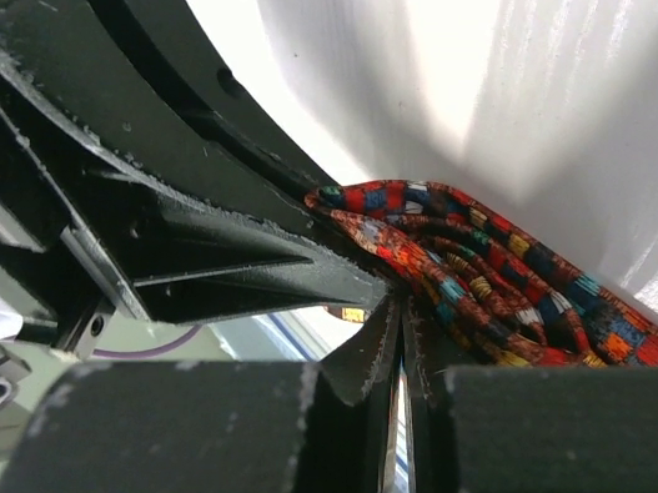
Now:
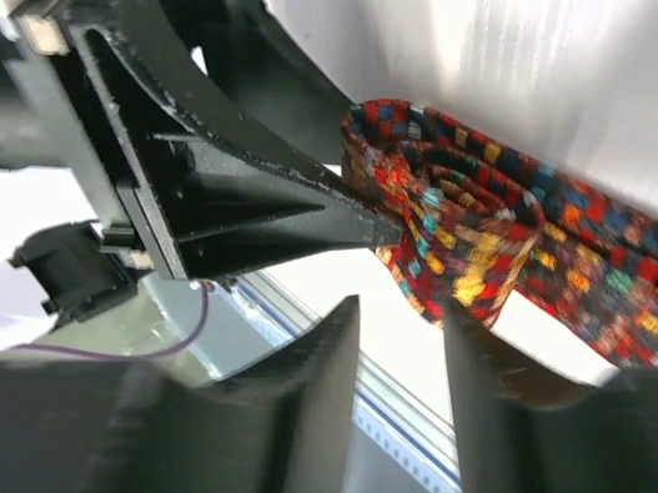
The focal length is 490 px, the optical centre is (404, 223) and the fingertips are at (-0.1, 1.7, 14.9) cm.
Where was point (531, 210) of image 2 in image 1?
[565, 318]
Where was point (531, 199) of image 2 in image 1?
[563, 303]
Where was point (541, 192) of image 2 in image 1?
[579, 308]
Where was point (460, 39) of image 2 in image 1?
[470, 101]
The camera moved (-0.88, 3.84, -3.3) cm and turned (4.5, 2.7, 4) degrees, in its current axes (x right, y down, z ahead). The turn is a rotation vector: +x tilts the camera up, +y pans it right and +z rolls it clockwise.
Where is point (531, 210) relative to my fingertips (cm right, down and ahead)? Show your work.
Same point in image 1: (565, 318)
Lens distortion: small
Corrected for the turn = (565, 318) rotated by (-4.5, -2.7, -4) degrees = (550, 346)
Disparity in y = 346 - 210 = 136 px
Pixels from centre = 346 - 223 = 123 px
Depth = (focal length × move down - pixels from centre × move ahead) / disparity = (490 × 3.84 - 123 × (-3.3)) / 136 = (1881.6 - (-405.9)) / 136 = 2287.5 / 136 = 16.8 cm
Right of the camera = (x - centre x) × depth / focal length = (531 - 404) × 16.8 / 490 = 4.4 cm
Down from the camera = (y - centre y) × depth / focal length = (210 - 223) × 16.8 / 490 = -0.4 cm
From the fingertips = (right, down, depth) - fingertips = (4.4, -0.4, 16.8) - (-0.1, 1.7, 14.9) = (4.5, -2.1, 1.9) cm
If I closed now, would that point be between the fingertips? no
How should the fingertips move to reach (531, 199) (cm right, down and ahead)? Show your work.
Same point in image 1: (563, 303)
Lens distortion: small
Corrected for the turn = (563, 303) rotated by (-4.5, -2.7, -4) degrees = (547, 331)
Disparity in y = 331 - 199 = 132 px
Pixels from centre = 331 - 223 = 108 px
Depth = (focal length × move down - pixels from centre × move ahead) / disparity = (490 × 3.84 - 108 × (-3.3)) / 132 = (1881.6 - (-356.4)) / 132 = 2238 / 132 = 17.0 cm
Right of the camera = (x - centre x) × depth / focal length = (531 - 404) × 17.0 / 490 = 4.4 cm
Down from the camera = (y - centre y) × depth / focal length = (199 - 223) × 17.0 / 490 = -0.8 cm
From the fingertips = (right, down, depth) - fingertips = (4.4, -0.8, 17.0) - (-0.1, 1.7, 14.9) = (4.5, -2.5, 2.1) cm
If I closed now, would that point be between the fingertips? no
